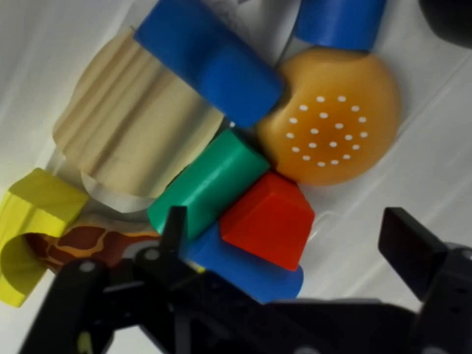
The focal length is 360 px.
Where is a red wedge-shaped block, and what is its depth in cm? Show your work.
Position in the image: (271, 219)
Opposite edges: (253, 254), (288, 179)
Size in the image = √((288 − 253)² + (254 − 179)²) = 83 px
Real size ≈ 4.0 cm
Distance = focal length × real size ÷ size in the image = 360 × 4.0 ÷ 83 = 17.3 cm
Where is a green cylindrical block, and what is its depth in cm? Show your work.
Position in the image: (212, 180)
Opposite edges: (184, 168), (225, 209)
Size in the image = √((225 − 184)² + (209 − 168)²) = 58 px
Real size ≈ 2.8 cm
Distance = focal length × real size ÷ size in the image = 360 × 2.8 ÷ 58 = 17.4 cm
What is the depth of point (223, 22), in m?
0.144
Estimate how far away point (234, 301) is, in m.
0.087
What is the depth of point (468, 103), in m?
0.185
